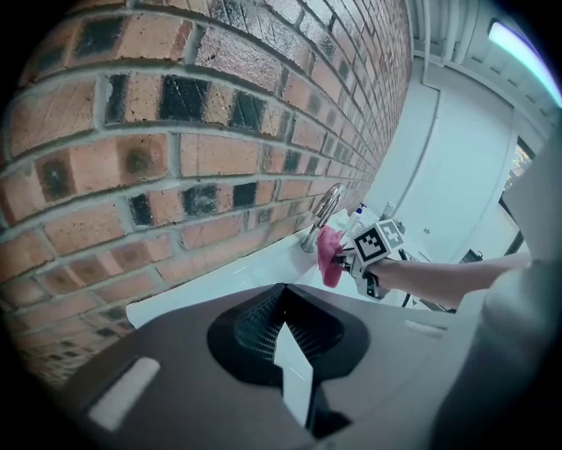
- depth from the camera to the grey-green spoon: Not found.
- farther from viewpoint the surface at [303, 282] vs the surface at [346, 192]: The surface at [346, 192].
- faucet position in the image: [326, 206]
